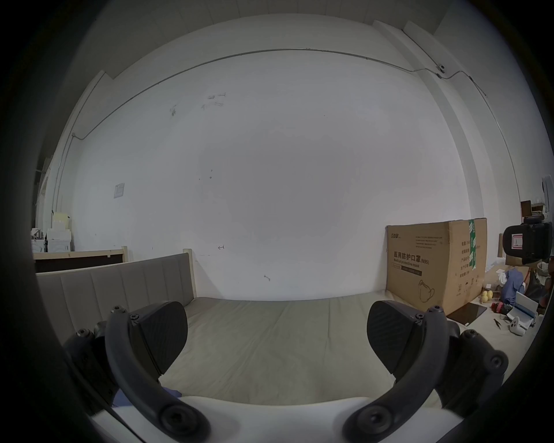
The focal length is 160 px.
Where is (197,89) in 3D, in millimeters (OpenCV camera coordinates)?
(-900, -1488, 1287)

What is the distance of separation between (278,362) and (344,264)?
0.812 meters

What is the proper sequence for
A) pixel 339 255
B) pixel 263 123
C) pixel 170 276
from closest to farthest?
pixel 170 276, pixel 339 255, pixel 263 123

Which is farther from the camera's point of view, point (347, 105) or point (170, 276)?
point (347, 105)

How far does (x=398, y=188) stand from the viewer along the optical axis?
106.7cm

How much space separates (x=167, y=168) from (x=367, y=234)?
176.7cm

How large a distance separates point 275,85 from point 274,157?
0.833m

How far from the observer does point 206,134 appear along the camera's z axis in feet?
4.018

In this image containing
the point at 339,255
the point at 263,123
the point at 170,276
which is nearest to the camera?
the point at 170,276

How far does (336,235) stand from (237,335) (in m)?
0.874

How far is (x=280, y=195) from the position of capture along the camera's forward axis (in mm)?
1142

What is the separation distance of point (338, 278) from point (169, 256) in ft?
3.811

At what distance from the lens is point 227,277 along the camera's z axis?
1.134m

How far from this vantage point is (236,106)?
1.228m

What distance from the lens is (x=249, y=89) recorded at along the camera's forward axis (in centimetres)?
123.4

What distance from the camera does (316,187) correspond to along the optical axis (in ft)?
3.690

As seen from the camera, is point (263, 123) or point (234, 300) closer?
point (234, 300)

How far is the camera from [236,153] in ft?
3.904

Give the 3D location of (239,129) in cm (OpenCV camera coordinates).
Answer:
(-32.1, -77.4, 120.5)

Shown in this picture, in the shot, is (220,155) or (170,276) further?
(220,155)

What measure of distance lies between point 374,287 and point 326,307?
1.502ft

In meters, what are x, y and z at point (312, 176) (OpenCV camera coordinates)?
(0.253, -0.328, 1.131)

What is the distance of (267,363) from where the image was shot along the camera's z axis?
1.467 ft
